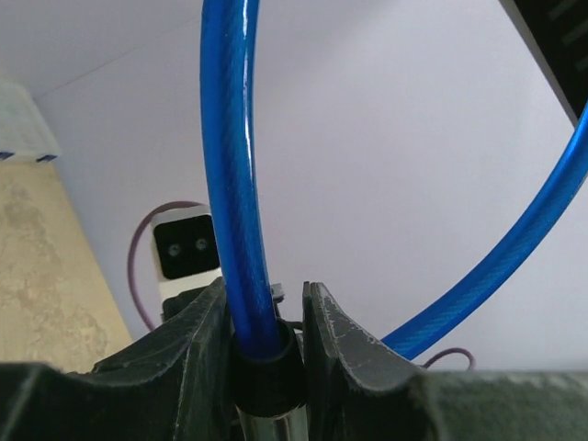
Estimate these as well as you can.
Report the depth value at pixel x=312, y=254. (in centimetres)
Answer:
75.6 cm
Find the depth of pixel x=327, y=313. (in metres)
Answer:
0.105 m
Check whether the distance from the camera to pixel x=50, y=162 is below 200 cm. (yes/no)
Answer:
yes
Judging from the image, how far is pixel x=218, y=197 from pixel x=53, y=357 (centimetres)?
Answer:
54.3 cm
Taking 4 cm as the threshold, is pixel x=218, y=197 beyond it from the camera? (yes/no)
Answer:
yes
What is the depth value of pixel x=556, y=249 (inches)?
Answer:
29.7 in
